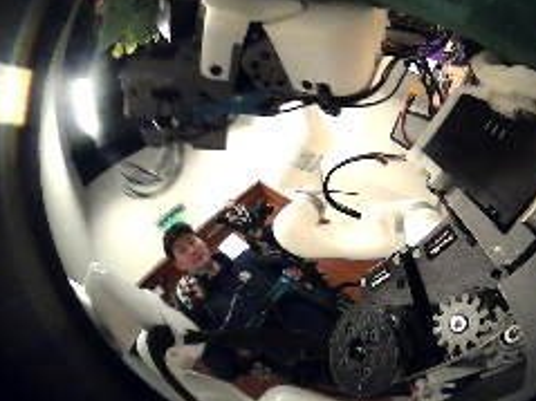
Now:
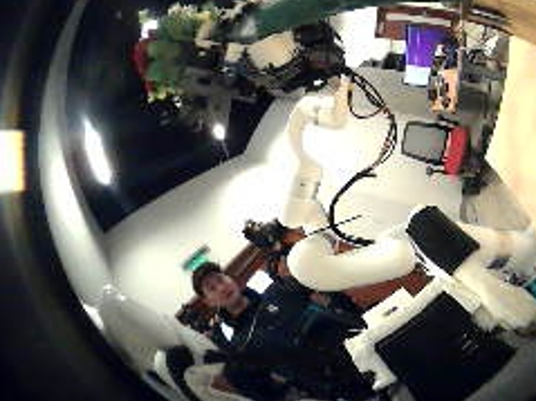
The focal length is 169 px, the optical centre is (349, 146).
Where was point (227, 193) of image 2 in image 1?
[209, 152]
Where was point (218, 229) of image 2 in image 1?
[196, 188]
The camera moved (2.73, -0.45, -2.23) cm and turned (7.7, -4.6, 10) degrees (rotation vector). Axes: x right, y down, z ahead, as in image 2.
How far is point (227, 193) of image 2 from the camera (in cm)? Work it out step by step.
Match in image 1: (209, 152)
Lens distortion: too large to triangulate
Depth ≈ 162.2 cm
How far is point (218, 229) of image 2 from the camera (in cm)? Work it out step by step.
Match in image 1: (196, 188)
Lens distortion: too large to triangulate
Depth ≈ 120.0 cm
